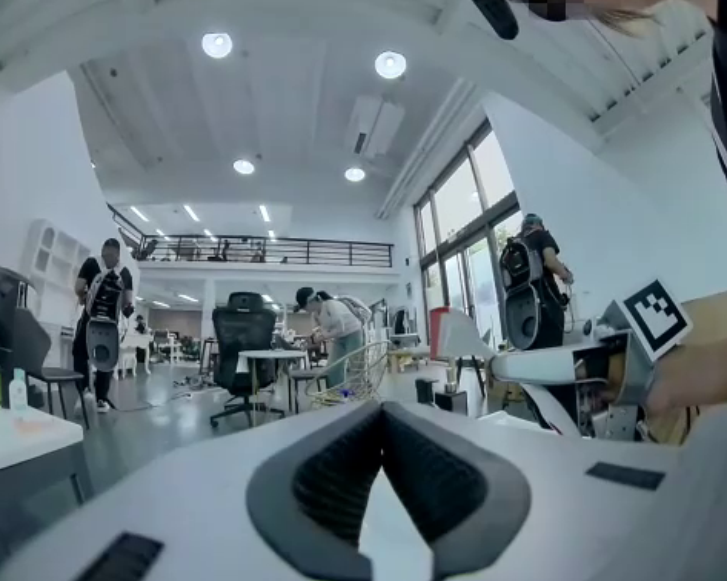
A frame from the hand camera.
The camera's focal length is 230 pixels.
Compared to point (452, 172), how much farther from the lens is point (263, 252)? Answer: By about 5.5 feet.
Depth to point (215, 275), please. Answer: Maybe 17.5 feet.
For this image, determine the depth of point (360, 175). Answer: Looks like 18.0 feet.
